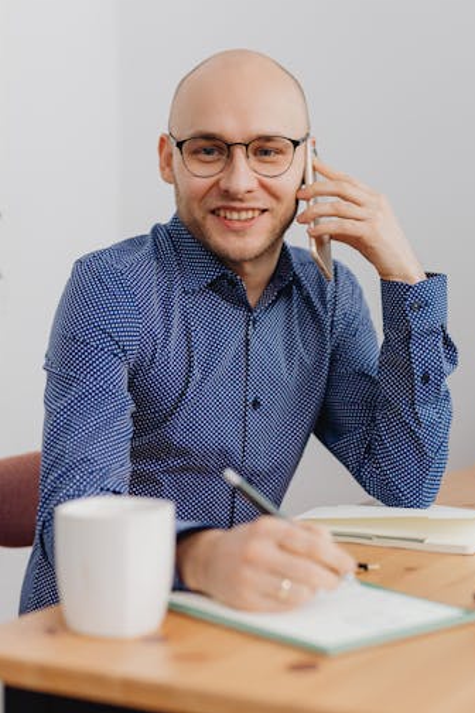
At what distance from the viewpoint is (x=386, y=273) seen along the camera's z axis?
1.57 m

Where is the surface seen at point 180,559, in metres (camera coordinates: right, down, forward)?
(-0.05, 0.17, 1.10)

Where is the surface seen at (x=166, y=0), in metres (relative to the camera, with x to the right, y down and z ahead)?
(-0.16, -0.82, 2.91)

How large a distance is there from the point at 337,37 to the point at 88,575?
201 cm

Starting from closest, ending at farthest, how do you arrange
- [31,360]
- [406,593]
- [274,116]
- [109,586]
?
[109,586] → [406,593] → [274,116] → [31,360]

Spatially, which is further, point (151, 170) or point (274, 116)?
point (151, 170)

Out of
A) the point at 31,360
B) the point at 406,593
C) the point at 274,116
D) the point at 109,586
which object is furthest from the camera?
the point at 31,360

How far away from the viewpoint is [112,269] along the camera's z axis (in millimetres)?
1549

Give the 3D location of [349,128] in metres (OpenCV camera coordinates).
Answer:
(0.24, -0.49, 2.74)

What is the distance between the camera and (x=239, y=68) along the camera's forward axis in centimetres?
157

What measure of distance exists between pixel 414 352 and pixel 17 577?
129 cm

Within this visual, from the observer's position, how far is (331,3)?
2748 millimetres

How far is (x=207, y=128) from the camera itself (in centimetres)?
155

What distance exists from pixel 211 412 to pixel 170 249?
216mm

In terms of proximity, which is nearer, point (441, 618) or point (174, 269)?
point (441, 618)

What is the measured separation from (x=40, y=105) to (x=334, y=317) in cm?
119

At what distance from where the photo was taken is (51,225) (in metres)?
2.70

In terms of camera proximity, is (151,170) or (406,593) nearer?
(406,593)

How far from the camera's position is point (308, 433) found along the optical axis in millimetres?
1742

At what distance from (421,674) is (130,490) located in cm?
78

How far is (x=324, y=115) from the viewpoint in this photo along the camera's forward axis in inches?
109

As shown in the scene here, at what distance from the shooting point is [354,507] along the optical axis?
1.58 meters

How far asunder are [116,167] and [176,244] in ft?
4.39
